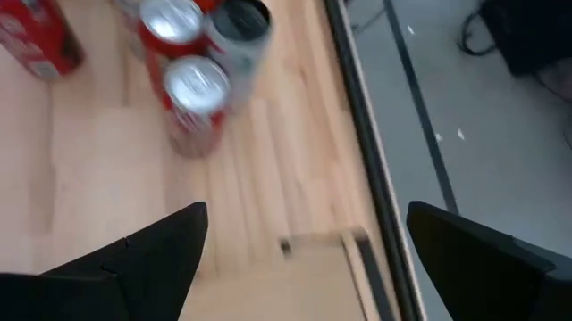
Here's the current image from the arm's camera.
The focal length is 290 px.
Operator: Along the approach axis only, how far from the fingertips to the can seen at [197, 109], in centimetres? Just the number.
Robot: 15.7
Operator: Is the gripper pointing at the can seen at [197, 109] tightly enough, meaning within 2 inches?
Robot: Nope.
